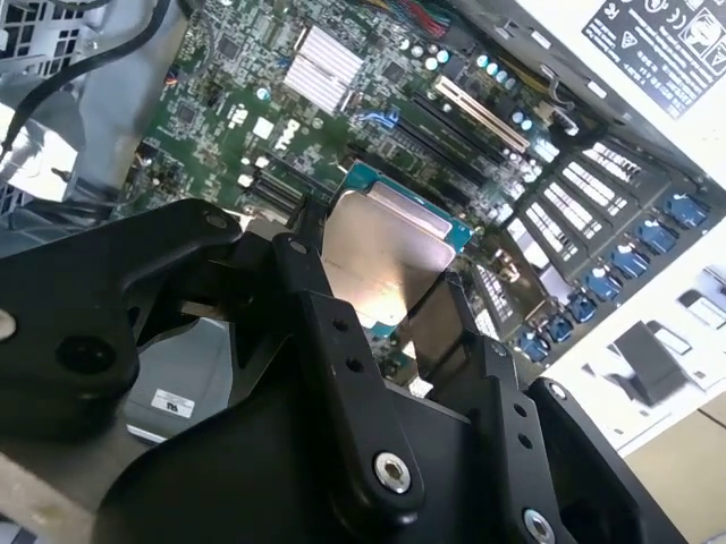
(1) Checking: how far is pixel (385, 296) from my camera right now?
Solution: 5.9 inches
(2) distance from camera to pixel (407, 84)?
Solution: 13.0 inches
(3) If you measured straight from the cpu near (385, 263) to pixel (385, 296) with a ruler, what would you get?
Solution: 0.5 inches
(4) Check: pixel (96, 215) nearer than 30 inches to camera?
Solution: yep
